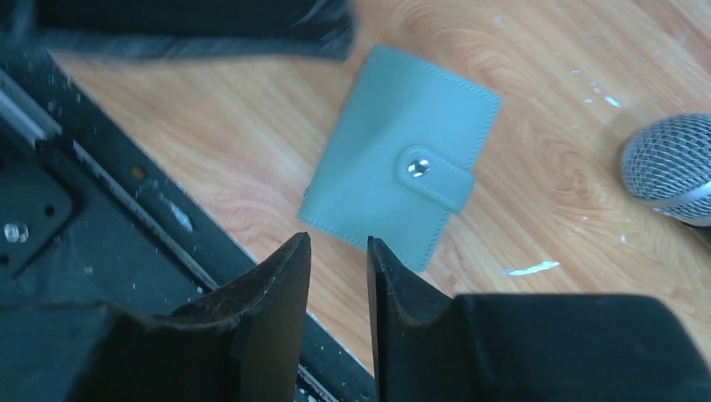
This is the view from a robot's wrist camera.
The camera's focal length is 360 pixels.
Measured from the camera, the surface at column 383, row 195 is 19 centimeters away.
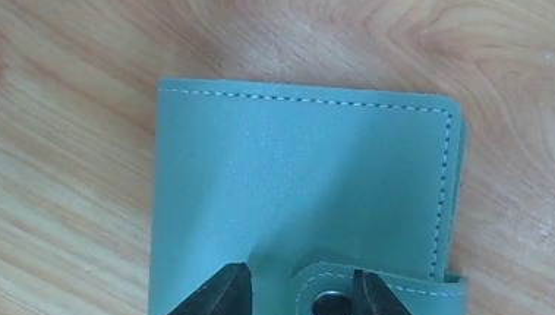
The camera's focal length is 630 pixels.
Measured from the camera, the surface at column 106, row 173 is 18 centimeters away.
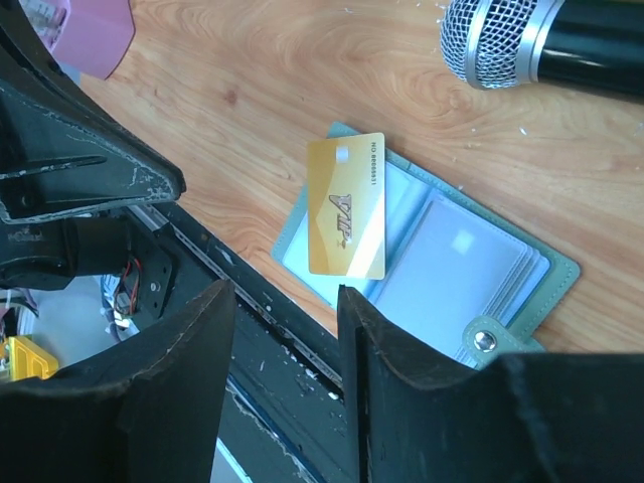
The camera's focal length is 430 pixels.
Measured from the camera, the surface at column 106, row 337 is 52 centimeters away.
